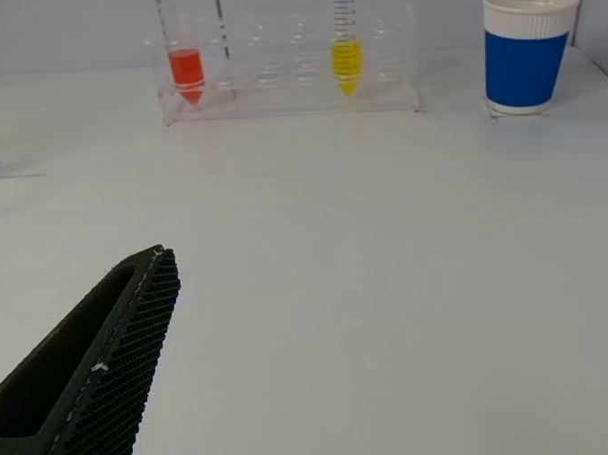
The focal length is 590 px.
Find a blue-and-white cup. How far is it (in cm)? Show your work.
Location: (530, 12)
Endpoints: (485, 50), (563, 50)
Span in the image = 563 - 485 = 78 px
Actual span ≈ 6.4 cm
Depth = focal length × actual span / span in the image = 590 × 6.4 / 78 = 48.4 cm
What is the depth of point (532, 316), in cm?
31.8
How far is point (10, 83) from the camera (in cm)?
66.1
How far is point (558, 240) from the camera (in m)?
0.372
